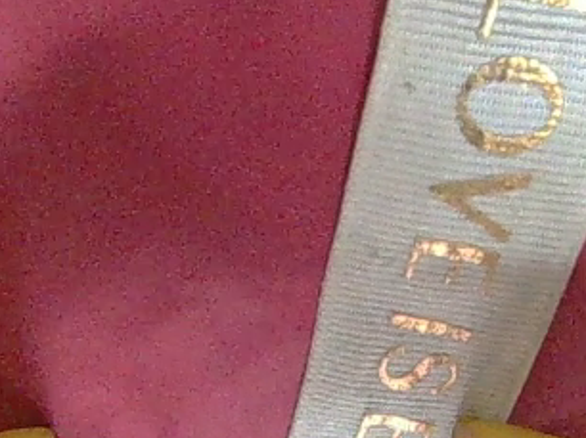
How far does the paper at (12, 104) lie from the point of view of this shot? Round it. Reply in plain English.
Approximately 7 cm.
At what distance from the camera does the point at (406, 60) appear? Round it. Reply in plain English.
Maybe 7 cm.
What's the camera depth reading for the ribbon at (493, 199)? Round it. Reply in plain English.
The depth is 8 cm.
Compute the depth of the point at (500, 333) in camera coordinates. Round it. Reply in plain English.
Around 8 cm.
